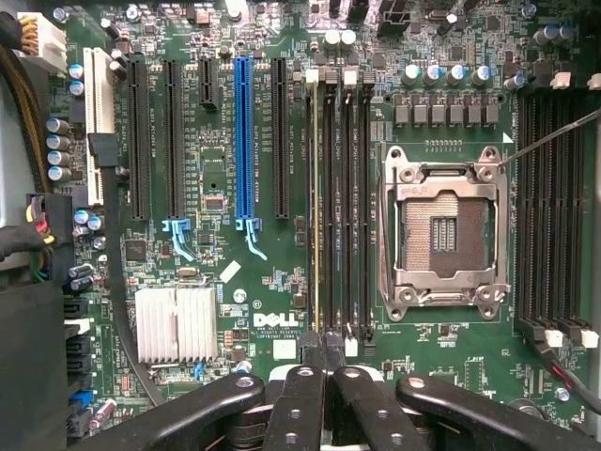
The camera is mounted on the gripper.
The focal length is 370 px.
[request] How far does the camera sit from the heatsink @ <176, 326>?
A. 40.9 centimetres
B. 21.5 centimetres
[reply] B. 21.5 centimetres
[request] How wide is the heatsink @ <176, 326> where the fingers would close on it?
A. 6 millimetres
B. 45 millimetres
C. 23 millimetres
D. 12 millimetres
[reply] B. 45 millimetres
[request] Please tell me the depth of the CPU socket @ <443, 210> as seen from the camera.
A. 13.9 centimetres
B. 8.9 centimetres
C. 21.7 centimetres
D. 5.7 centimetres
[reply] C. 21.7 centimetres
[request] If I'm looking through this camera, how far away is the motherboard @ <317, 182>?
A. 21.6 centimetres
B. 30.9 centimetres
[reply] A. 21.6 centimetres
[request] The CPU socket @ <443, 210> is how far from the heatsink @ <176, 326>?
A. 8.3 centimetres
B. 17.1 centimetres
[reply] B. 17.1 centimetres
